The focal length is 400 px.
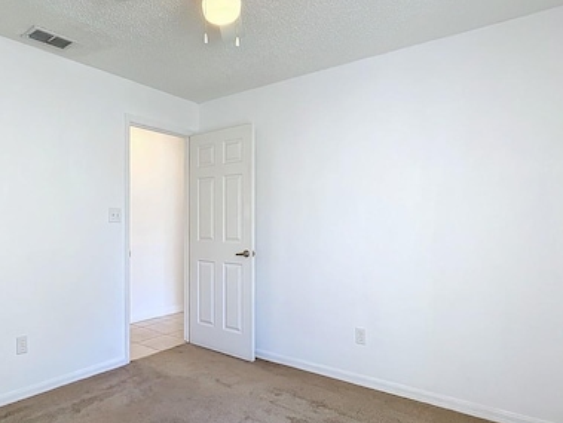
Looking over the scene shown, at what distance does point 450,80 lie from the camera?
2896mm

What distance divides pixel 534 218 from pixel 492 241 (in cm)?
24

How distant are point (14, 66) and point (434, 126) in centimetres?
285

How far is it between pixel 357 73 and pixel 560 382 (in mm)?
2318

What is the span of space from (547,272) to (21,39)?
11.6ft

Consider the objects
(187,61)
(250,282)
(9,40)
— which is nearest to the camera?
(9,40)

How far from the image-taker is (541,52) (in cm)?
266

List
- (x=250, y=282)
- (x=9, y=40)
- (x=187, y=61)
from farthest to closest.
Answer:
(x=250, y=282), (x=187, y=61), (x=9, y=40)

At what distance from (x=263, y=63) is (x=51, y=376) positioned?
2804 mm

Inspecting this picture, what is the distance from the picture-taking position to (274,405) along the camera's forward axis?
2.66m

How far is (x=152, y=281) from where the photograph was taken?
4.95 metres

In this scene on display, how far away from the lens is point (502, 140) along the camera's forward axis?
2.73 metres

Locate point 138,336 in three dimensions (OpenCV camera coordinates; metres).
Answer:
(-1.54, 1.34, 4.09)

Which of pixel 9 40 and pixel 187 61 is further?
pixel 187 61

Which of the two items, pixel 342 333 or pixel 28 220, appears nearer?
pixel 28 220

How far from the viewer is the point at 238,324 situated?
359 cm

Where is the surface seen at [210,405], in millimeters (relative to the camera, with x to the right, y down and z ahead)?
(-483, 1278, 2580)

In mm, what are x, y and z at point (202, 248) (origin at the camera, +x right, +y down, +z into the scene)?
(-795, 365, 3864)

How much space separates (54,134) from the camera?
2695 mm

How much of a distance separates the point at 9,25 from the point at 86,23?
503mm

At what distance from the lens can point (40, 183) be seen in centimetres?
260

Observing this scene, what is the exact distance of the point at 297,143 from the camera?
11.4ft

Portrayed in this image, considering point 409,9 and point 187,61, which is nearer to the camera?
point 409,9
